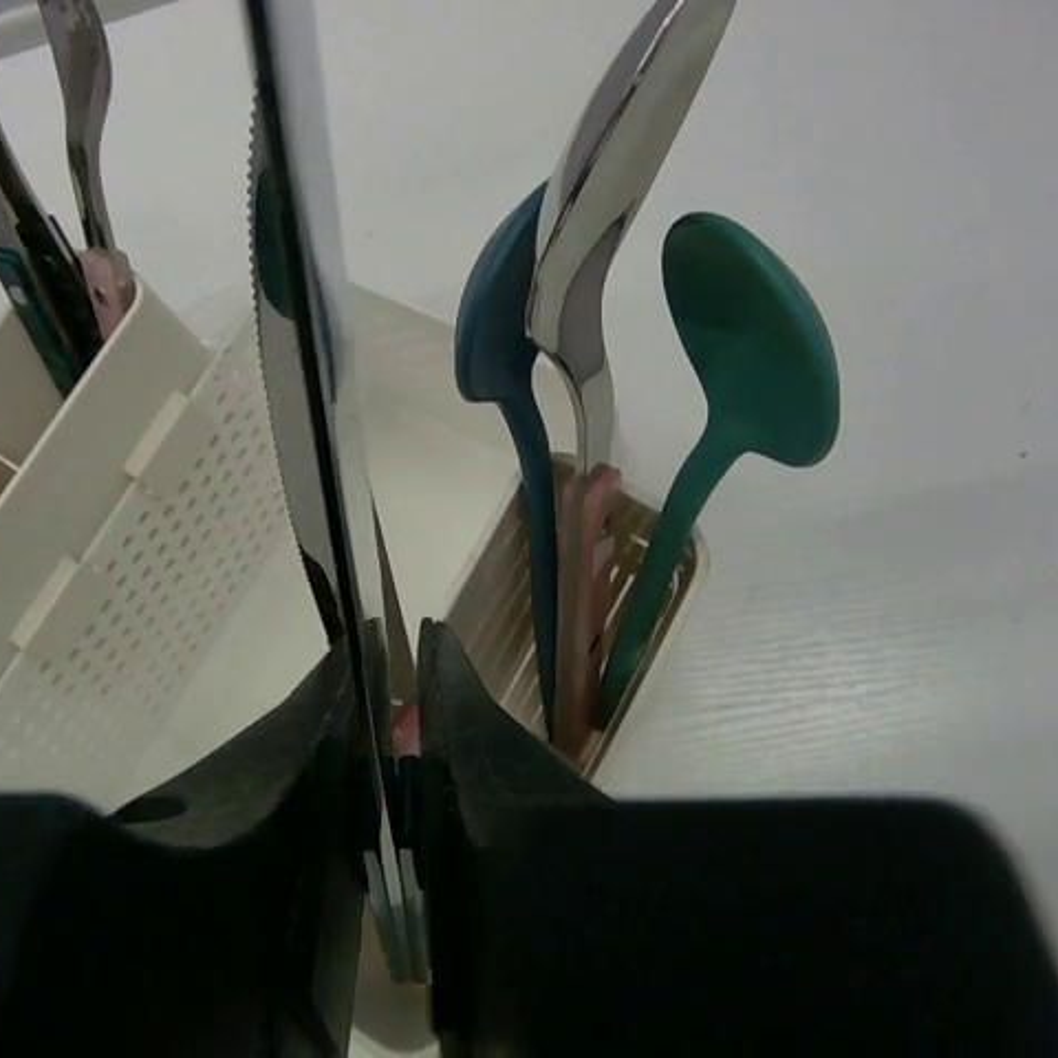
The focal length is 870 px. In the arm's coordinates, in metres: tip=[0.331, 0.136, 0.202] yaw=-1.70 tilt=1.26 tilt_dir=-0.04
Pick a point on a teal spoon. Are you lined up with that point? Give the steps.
Teal spoon: pixel (746, 331)
Going straight down, the gripper lands at: (542, 764)
Gap right in the image: about 0.061 m
Gap up in the image: about 0.040 m
Image right, in the arm's axes = (cos(yaw), sin(yaw)) = (cos(-1.70), sin(-1.70)) = (-0.129, -0.992)
Image up, in the arm's axes = (-sin(yaw), cos(yaw)) = (0.992, -0.129)
Move = gap right * image right + gap up * image up = 0.061 * (-0.129, -0.992) + 0.040 * (0.992, -0.129) = (0.032, -0.066) m
Goal = tip + move = (0.331, 0.136) + (0.032, -0.066) = (0.363, 0.070) m
Length of the move = sqrt(0.032^2 + (-0.066)^2) = 0.073 m
Lined up (within 0.02 m)? 0.073 >= 0.02, so no
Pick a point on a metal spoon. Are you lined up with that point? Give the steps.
Metal spoon: pixel (613, 157)
Going straight down, the gripper lands at: (542, 764)
Gap right in the image: about 0.044 m
Gap up in the image: about 0.055 m
Image right, in the arm's axes = (cos(yaw), sin(yaw)) = (cos(-1.70), sin(-1.70)) = (-0.129, -0.992)
Image up, in the arm's axes = (-sin(yaw), cos(yaw)) = (0.992, -0.129)
Move = gap right * image right + gap up * image up = 0.044 * (-0.129, -0.992) + 0.055 * (0.992, -0.129) = (0.049, -0.051) m
Goal = tip + move = (0.331, 0.136) + (0.049, -0.051) = (0.380, 0.085) m
Length of the move = sqrt(0.049^2 + (-0.051)^2) = 0.071 m
Lined up (within 0.02 m)? 0.071 >= 0.02, so no
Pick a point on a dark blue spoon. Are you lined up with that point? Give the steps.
Dark blue spoon: pixel (503, 309)
Going straight down, the gripper lands at: (542, 764)
Gap right in the image: about 0.023 m (as if seen from straight overhead; perspective puts the point's pixel left of the landing spot)
Gap up in the image: about 0.054 m
Image right, in the arm's axes = (cos(yaw), sin(yaw)) = (cos(-1.70), sin(-1.70)) = (-0.129, -0.992)
Image up, in the arm's axes = (-sin(yaw), cos(yaw)) = (0.992, -0.129)
Move = gap right * image right + gap up * image up = 0.023 * (-0.129, -0.992) + 0.054 * (0.992, -0.129) = (0.051, -0.030) m
Goal = tip + move = (0.331, 0.136) + (0.051, -0.030) = (0.382, 0.106) m
Length of the move = sqrt(0.051^2 + (-0.030)^2) = 0.059 m
Lined up (within 0.02 m)? 0.059 >= 0.02, so no
